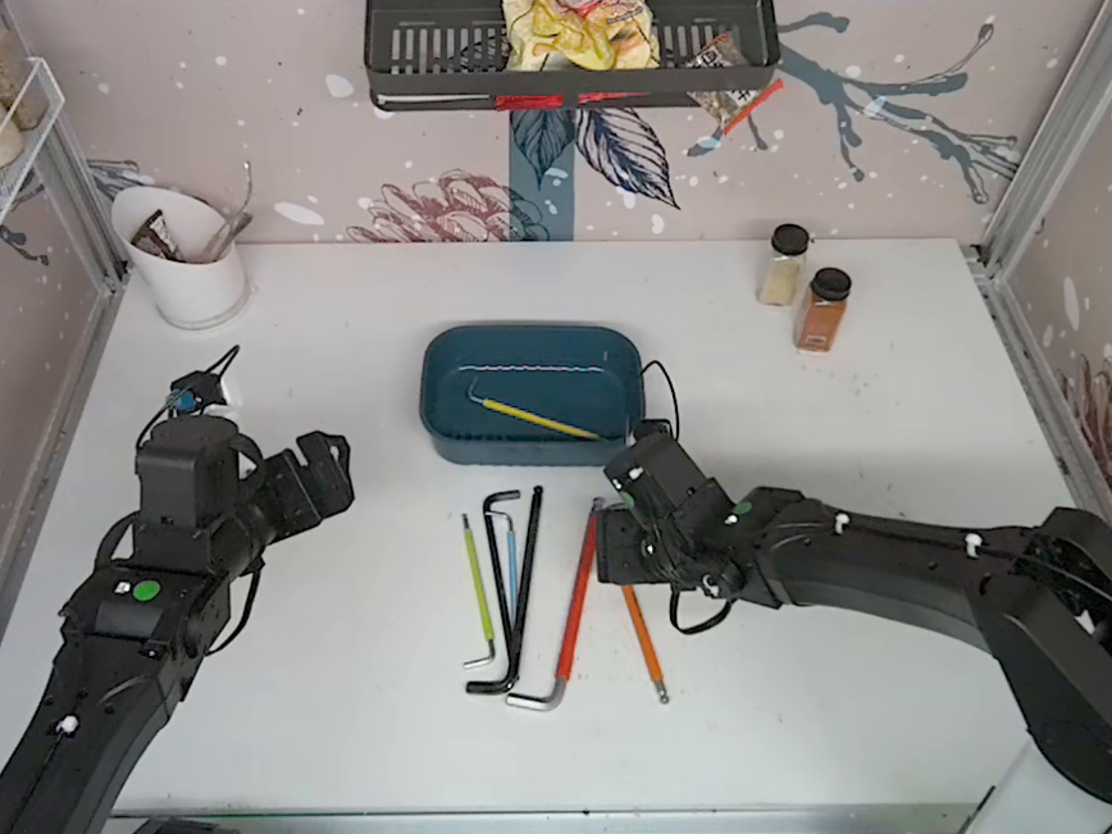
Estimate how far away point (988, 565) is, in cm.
51.5
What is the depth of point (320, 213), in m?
1.237
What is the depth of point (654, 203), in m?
1.242
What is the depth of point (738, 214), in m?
1.244
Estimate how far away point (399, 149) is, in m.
1.172
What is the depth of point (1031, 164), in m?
1.159
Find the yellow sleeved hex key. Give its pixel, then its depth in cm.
(469, 382), 109.2 cm
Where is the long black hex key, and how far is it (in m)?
(537, 495), 1.003 m
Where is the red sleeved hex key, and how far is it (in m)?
(573, 620), 0.913 m
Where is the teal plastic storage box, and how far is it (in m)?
(486, 391), 1.098 m
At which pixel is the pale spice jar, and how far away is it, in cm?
(782, 283), 115.9 cm
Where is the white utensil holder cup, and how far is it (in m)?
(195, 277), 1.122 m
